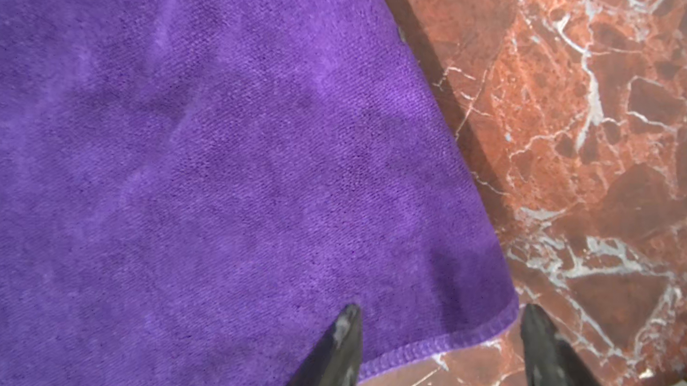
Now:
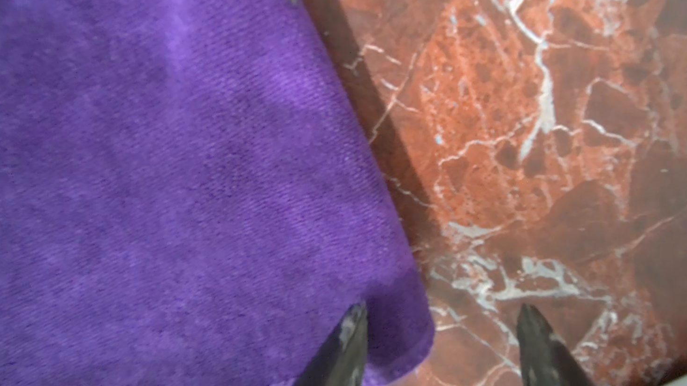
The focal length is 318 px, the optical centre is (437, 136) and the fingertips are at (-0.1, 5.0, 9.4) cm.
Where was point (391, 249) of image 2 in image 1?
[481, 225]
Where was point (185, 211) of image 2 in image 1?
[322, 203]
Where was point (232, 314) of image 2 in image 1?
[350, 292]
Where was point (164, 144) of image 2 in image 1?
[307, 153]
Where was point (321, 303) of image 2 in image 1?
[424, 277]
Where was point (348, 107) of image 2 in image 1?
[441, 114]
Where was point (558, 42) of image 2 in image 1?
[599, 51]
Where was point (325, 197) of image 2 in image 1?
[427, 185]
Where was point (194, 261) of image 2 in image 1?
[325, 246]
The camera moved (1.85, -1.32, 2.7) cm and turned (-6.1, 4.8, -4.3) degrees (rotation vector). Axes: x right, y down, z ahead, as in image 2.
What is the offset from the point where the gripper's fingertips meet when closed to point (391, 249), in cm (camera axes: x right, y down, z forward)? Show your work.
Same point in image 1: (481, 225)
Lens distortion: small
With the camera's turn undone = (481, 225) rotated by (6.1, -4.8, 4.3) degrees = (448, 191)
Parallax in y = 191 − 249 = -58 px
Pixels from centre = 191 − 136 = 55 px
Depth = (focal length × move down − pixels from centre × move ahead) / parallax = (318 × (-1.32) − 55 × 2.7) / (-58) = (-419.76 − 148.5) / (-58) = -568.26 / (-58) = 9.8 cm
Right of the camera ≈ -1.4 cm
Down from the camera ≈ 3.3 cm
From the fingertips = (right, down, depth) − fingertips = (-1.4, 3.3, 9.8) − (-0.1, 5.0, 9.4) = (-1.3, -1.7, 0.4) cm
Between the fingers? maybe
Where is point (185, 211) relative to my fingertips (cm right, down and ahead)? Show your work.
Same point in image 1: (322, 203)
Lens distortion: small
With the camera's turn undone = (322, 203) rotated by (6.1, -4.8, 4.3) degrees = (289, 160)
Parallax in x = 289 − 185 = 104 px
Pixels from centre = 289 − 437 = -148 px
Depth = (focal length × move right − pixels from centre × move ahead) / parallax = (318 × 1.85 − (-148) × 2.7) / 104 = (588.3 − (-399.6)) / 104 = 987.9 / 104 = 9.5 cm
Right of the camera ≈ -7.6 cm
Down from the camera ≈ 2.1 cm
From the fingertips = (right, down, depth) − fingertips = (-7.6, 2.1, 9.5) − (-0.1, 5.0, 9.4) = (-7.5, -2.9, 0.1) cm
Between the fingers? no
